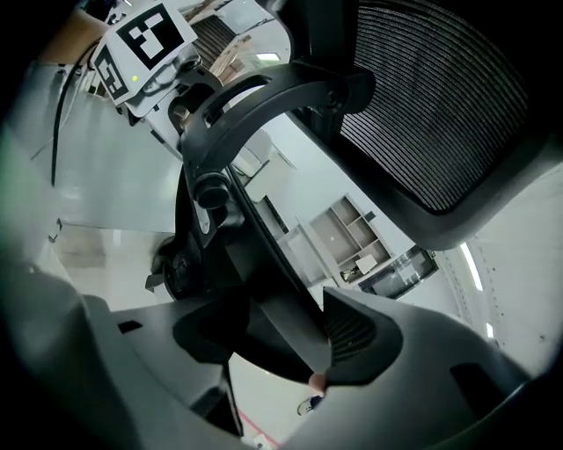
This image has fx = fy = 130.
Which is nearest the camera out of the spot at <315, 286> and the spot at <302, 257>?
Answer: The spot at <315, 286>
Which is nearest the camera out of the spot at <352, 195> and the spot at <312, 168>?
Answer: The spot at <352, 195>
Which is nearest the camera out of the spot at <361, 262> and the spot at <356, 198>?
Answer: The spot at <361, 262>
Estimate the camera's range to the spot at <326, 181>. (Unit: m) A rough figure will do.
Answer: 1.6 metres
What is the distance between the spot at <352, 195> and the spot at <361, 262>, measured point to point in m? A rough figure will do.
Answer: 0.8 metres
